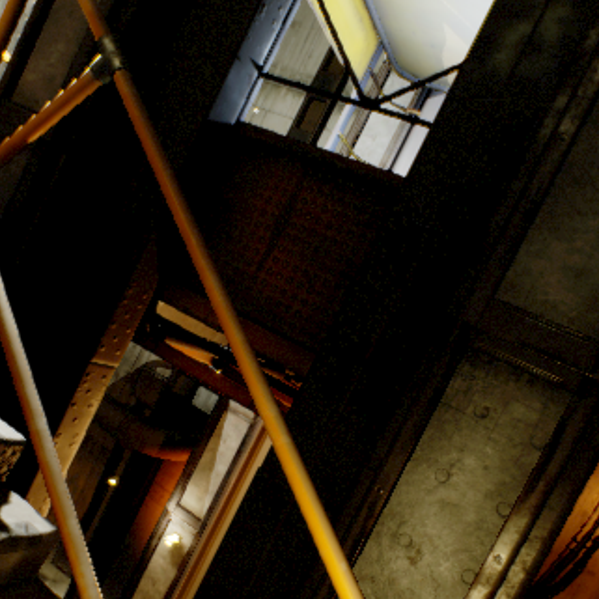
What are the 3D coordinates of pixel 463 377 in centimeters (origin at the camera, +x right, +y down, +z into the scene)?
(64, 32, 231)

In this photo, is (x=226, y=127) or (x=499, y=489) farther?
(x=226, y=127)

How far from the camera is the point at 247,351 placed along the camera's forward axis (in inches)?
86.7

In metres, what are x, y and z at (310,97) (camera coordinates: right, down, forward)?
(0.19, -3.34, 10.80)

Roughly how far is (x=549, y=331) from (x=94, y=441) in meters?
10.4

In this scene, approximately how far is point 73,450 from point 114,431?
22.1 ft

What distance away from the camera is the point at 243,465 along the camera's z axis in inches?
265

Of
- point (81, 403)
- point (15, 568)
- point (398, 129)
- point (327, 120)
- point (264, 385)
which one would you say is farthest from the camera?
point (327, 120)

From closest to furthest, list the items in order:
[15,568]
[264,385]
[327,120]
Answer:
[264,385] < [15,568] < [327,120]

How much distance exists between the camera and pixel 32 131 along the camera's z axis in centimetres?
293

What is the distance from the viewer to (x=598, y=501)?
7.65 m

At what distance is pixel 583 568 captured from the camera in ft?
24.5

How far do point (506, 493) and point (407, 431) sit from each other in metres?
0.43

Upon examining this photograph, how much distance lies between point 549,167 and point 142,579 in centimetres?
685

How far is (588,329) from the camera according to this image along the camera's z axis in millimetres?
2182

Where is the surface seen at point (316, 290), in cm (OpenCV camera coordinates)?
(9, -3, 337)

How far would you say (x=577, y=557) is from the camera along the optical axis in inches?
298

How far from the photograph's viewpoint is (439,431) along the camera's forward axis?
2287 mm

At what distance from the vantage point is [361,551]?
2.26 metres

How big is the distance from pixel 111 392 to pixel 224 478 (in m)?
4.99

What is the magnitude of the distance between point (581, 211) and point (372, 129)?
533 centimetres

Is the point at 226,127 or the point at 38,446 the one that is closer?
the point at 38,446
